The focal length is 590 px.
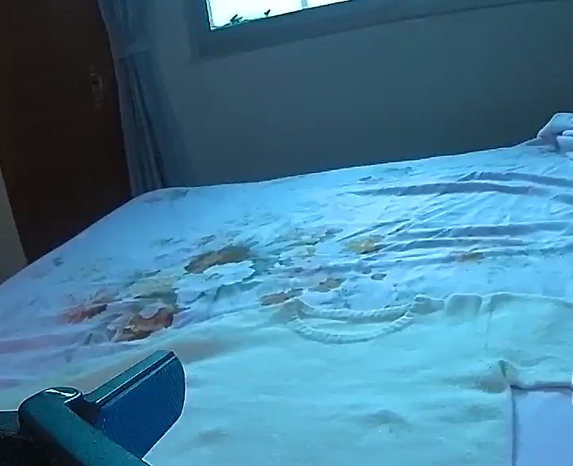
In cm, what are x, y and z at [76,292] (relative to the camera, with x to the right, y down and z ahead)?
(-39.1, 10.9, 104.4)

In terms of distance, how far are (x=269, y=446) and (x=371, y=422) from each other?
92 millimetres

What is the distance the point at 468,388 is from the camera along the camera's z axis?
504mm

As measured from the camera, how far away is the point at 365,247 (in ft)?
3.08

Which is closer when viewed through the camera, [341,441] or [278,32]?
[341,441]

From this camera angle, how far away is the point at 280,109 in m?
2.29

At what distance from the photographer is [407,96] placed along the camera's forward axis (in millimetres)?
2113

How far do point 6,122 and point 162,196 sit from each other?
1578 mm

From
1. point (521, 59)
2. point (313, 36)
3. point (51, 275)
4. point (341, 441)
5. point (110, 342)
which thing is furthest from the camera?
point (313, 36)

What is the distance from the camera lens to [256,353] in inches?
26.39

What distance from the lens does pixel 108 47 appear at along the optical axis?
2.42 meters

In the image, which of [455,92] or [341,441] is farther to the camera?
[455,92]

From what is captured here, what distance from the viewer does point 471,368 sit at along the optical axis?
536 millimetres

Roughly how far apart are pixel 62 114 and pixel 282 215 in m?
1.80

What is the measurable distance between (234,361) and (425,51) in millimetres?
1710

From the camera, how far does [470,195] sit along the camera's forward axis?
3.524 feet

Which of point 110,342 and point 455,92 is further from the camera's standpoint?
point 455,92

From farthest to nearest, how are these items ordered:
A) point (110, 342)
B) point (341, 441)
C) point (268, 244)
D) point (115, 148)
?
point (115, 148), point (268, 244), point (110, 342), point (341, 441)

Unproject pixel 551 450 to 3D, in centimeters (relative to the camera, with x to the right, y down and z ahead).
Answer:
(19.9, 17.1, 40.0)

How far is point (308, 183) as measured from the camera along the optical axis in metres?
1.50

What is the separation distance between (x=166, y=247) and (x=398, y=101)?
1246 mm

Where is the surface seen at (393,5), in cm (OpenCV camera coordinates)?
(38.7, -86.3, 209.6)

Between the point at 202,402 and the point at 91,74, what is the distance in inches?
88.30
